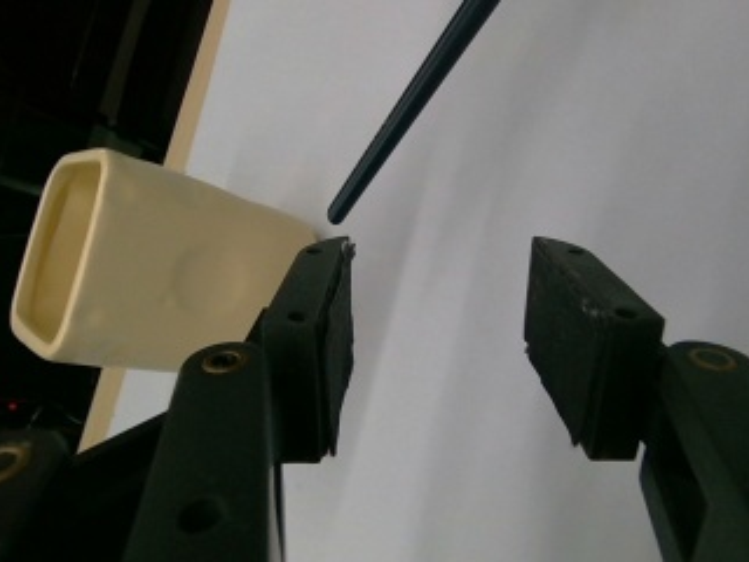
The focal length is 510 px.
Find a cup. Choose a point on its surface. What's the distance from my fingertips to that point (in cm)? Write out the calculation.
Where the fingertips would meet: pixel (454, 290), depth: about 11.2 cm
Cup: pixel (160, 256), depth: about 19.8 cm
Ahead = object depth - fingertip depth = 19.8 - 11.2 = 8.6 cm
Right of the fingertips: about -10.7 cm
Down from the fingertips: about -1.2 cm
Total distance = sqrt(ahead^2 + right^2 + down^2) = sqrt(8.6^2 + (-10.7)^2 + (-1.2)^2) = 13.8 cm
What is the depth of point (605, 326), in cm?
7.6
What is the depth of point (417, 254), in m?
0.229
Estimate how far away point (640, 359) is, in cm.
7.7
